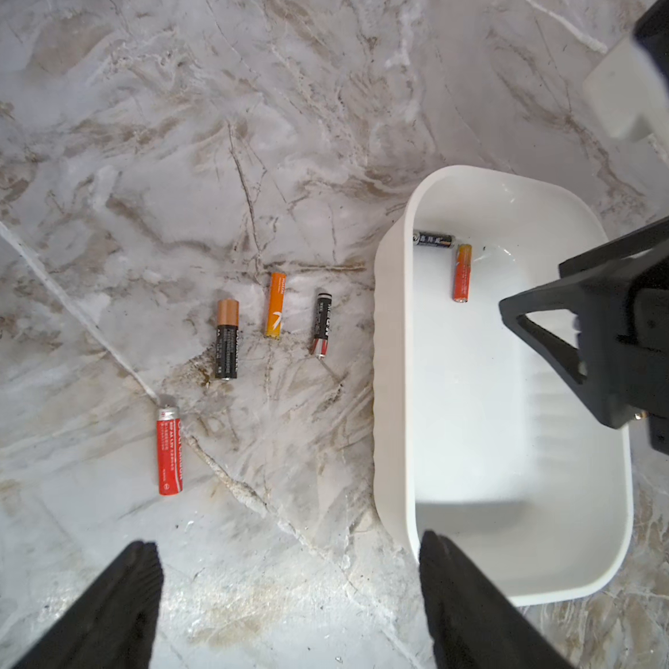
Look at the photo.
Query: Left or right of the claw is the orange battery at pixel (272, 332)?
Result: Left
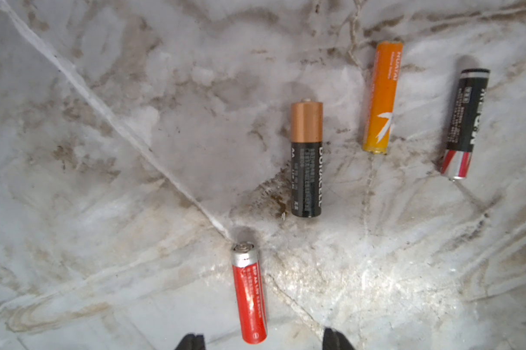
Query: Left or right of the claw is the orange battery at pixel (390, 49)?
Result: Right
